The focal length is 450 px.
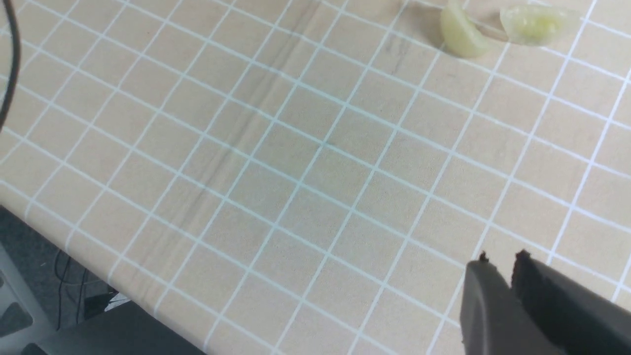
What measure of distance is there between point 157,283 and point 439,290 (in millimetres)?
217

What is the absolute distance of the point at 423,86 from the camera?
1.235 ft

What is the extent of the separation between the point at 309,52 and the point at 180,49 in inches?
4.72

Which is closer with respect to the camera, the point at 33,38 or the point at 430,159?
the point at 430,159

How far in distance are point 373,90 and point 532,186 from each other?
0.148 meters

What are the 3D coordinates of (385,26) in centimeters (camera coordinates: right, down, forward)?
(5.3, -14.1, 39.7)

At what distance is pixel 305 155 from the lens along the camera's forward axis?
0.369m

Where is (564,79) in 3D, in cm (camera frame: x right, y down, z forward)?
(19.5, -8.7, 36.6)

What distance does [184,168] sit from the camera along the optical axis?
37.7 cm

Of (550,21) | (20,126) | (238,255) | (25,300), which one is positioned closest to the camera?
(238,255)

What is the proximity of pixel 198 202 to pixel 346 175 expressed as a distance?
123 mm

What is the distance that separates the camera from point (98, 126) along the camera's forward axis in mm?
396

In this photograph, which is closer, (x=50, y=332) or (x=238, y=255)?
(x=238, y=255)

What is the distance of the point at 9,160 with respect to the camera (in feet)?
1.296

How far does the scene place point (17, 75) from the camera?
0.420 m

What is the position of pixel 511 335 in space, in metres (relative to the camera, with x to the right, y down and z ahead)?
(0.034, 0.027, 0.082)

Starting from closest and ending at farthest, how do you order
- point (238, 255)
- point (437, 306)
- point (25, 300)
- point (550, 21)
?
point (437, 306) < point (238, 255) < point (550, 21) < point (25, 300)

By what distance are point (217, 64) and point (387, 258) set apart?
0.745ft

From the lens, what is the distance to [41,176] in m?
0.387

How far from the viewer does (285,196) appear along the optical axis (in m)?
0.361

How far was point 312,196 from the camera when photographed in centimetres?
35.9

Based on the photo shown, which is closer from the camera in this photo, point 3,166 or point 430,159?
point 430,159

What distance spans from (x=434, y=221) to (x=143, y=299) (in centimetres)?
23.3
